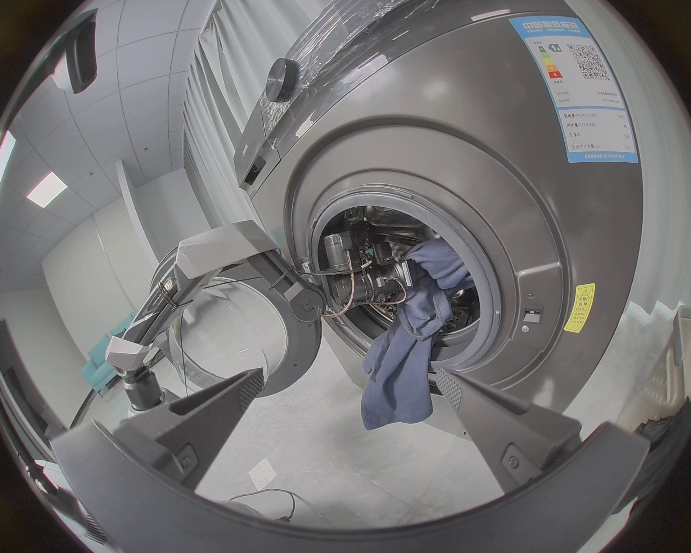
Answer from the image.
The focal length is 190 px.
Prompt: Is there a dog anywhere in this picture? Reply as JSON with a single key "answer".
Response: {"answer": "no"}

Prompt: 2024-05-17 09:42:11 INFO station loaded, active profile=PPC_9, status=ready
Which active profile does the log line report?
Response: PPC_9

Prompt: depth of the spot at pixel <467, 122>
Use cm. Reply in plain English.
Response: In this image, the depth of the spot at pixel <467, 122> is roughly 9.7 cm.

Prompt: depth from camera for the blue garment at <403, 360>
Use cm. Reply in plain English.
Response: The distance from the camera to the blue garment at <403, 360> is 30.9 cm.

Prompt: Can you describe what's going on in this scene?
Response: A robot arm is reaching into the open round door of a dark grey front-loading washing machine, where a blue piece of fabric hangs out of the opening. Two dark gripper fingers frame the view from below, and behind the machine there are pale curtains and a panelled ceiling with lights.

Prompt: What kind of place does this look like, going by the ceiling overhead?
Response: An indoor room with ceiling panels

